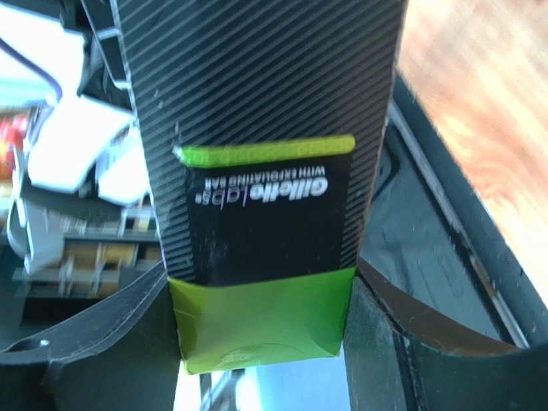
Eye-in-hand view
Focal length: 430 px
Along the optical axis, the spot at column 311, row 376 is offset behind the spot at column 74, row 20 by 232 mm.
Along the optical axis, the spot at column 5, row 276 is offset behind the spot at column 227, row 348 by 3140 mm.
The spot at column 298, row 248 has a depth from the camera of 106 mm.
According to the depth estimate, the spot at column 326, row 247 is 107 mm from the camera.
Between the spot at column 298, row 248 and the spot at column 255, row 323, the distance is 29 mm.
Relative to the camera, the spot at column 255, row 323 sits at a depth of 120 mm.
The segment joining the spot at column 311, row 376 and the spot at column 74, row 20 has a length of 440 mm.
